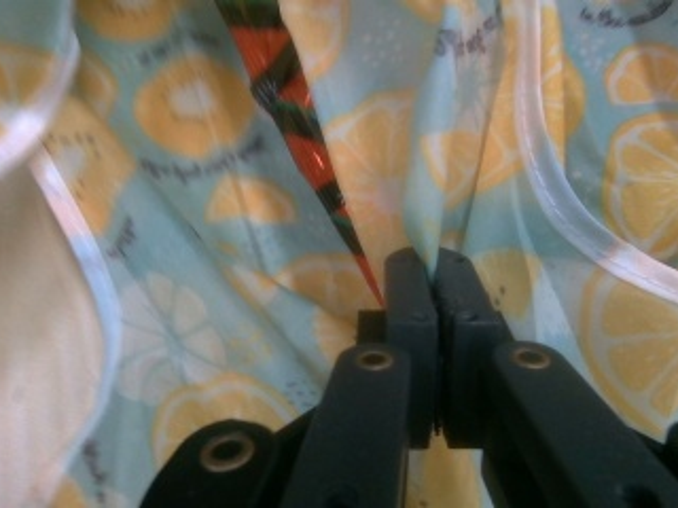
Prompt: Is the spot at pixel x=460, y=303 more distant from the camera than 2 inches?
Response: yes

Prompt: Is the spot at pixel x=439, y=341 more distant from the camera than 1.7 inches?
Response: yes

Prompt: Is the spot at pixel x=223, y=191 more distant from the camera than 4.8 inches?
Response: yes

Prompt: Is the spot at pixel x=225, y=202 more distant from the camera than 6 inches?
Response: yes

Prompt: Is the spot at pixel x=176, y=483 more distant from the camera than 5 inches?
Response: no

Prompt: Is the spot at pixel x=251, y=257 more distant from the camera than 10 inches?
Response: no

